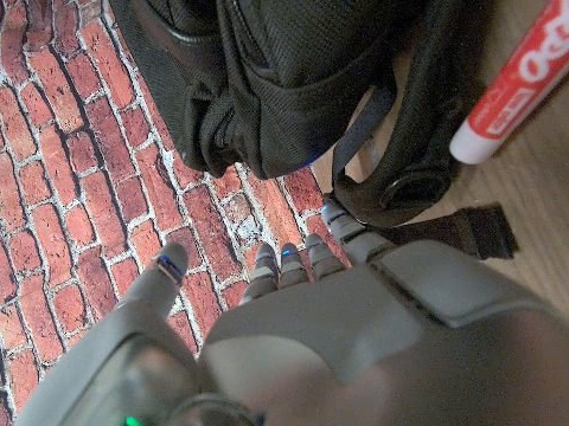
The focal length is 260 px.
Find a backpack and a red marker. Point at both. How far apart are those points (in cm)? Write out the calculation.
Backpack: pixel (294, 82), depth ≈ 10.6 cm
Red marker: pixel (528, 77), depth ≈ 9.3 cm
Gap in the image plane ≈ 8.1 cm
Depth gap = 10.6 − 9.3 = 1.3 cm
Total distance = √(gap in the image plane² + depth gap²) = √(8.1² + 1.3²) = 8.2 cm
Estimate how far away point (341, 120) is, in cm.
14.0
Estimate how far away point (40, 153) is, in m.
0.614
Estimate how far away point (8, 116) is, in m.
0.627
